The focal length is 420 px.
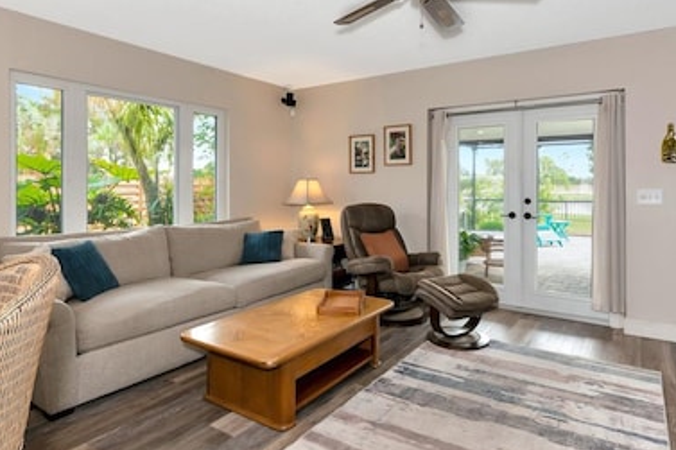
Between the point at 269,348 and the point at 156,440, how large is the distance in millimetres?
660

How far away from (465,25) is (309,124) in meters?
2.41

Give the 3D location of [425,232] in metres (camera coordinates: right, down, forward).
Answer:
(0.95, 0.06, 4.36)

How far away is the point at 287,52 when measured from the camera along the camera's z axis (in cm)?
386

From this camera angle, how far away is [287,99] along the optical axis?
5123 millimetres

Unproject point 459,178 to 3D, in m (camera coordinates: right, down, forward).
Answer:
(1.29, -0.49, 4.26)

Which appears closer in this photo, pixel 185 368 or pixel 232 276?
pixel 185 368

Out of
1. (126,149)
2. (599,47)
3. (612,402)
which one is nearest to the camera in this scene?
(612,402)

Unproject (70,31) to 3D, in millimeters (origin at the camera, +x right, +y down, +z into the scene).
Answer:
(-2016, -1497, 3391)

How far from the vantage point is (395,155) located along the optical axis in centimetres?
449

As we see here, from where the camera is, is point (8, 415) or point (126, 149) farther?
point (126, 149)

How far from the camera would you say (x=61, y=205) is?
3515 millimetres

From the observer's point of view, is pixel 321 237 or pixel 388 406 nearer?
pixel 388 406

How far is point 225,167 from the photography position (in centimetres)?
461

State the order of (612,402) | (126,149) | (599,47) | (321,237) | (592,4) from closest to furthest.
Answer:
(612,402), (592,4), (599,47), (126,149), (321,237)

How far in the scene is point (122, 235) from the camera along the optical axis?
3.38 meters

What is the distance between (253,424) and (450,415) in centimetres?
100

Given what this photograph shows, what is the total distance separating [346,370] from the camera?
261 centimetres

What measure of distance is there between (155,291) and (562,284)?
3378 mm

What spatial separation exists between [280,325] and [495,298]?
5.19ft

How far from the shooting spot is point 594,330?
3.37 metres

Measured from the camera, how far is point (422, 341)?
3201mm

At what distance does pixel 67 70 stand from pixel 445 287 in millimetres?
3322
